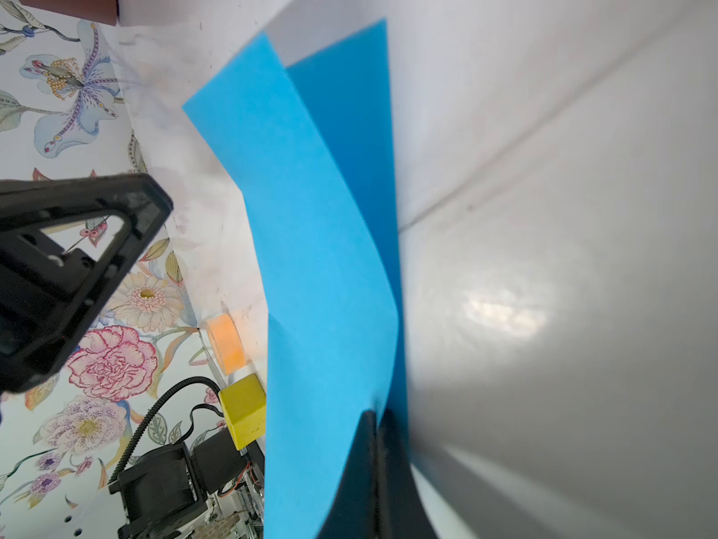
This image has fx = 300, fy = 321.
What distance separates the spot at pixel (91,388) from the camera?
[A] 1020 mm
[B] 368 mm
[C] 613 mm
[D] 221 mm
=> [C]
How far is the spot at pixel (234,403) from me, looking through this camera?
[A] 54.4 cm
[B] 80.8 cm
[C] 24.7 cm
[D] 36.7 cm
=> [C]
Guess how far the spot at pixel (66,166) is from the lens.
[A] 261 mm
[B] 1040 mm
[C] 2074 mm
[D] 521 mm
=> [D]
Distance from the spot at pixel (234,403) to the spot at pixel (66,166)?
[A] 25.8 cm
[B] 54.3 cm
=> [B]
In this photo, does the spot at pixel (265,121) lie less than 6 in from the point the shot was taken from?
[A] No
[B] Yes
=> [B]
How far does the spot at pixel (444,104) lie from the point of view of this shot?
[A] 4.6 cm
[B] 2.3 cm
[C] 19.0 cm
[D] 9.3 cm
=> [A]
